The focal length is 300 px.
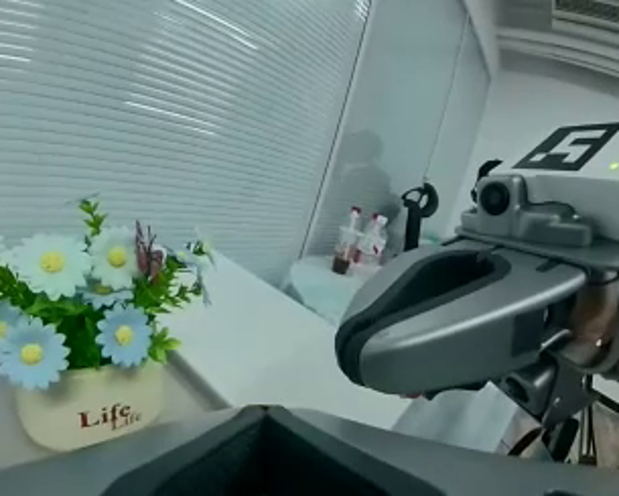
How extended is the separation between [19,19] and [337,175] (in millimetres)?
1114

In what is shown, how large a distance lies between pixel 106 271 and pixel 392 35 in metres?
1.486

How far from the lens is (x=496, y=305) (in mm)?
102

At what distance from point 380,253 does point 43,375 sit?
3.252 feet

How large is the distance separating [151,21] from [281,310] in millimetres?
684

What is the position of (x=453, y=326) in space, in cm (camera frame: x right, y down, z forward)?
(4.9, 2.6, 9.9)

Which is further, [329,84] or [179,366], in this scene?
[329,84]

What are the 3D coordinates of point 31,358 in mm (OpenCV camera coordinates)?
(-136, 56, 110)

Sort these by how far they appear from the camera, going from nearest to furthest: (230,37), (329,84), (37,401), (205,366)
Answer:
(37,401), (205,366), (230,37), (329,84)

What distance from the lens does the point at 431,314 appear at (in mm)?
107

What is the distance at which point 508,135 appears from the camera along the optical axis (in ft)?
8.650

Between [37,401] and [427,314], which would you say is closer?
[427,314]

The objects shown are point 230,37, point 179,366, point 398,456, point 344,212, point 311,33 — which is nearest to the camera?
point 398,456

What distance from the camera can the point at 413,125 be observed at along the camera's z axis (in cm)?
160.9

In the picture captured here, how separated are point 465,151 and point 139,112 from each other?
2752mm

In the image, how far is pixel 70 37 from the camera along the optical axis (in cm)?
42.3

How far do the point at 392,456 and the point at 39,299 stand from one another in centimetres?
17.5

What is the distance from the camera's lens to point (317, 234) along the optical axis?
50.72 inches

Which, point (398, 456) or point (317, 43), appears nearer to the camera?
point (398, 456)

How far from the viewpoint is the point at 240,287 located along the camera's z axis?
598 millimetres

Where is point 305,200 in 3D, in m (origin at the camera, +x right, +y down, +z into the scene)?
(-0.014, -0.181, 1.160)

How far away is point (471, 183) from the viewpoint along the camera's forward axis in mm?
2775

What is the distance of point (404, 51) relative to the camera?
1304 millimetres
